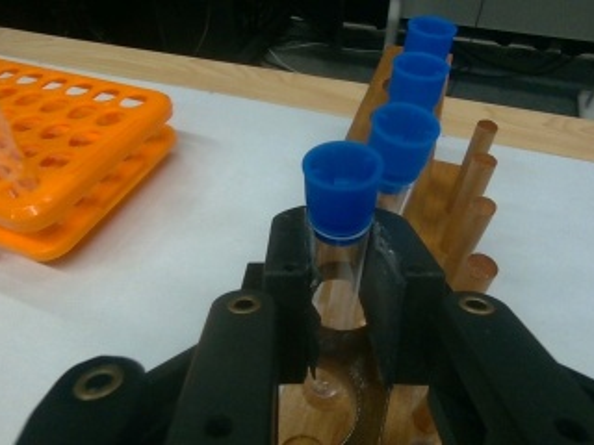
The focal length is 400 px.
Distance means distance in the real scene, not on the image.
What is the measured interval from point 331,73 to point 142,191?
1.62 meters

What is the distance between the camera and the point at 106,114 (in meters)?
0.25

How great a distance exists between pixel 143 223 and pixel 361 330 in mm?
193

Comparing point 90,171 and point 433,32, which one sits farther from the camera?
point 90,171

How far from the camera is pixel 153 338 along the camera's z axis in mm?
193

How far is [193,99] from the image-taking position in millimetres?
351

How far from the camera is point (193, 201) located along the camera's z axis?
26.0 cm

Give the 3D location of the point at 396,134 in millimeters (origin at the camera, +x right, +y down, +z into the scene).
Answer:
(20, -18, 81)

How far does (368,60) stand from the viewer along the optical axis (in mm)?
1809

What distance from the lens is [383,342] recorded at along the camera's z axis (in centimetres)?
8.1

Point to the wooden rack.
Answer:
(450, 199)

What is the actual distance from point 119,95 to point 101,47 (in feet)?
0.92

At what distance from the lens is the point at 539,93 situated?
1568mm

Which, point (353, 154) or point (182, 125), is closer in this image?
point (353, 154)

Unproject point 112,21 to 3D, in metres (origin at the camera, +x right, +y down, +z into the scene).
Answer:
(-0.643, -0.702, 1.392)

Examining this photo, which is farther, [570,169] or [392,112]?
[570,169]

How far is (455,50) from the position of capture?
1825 millimetres
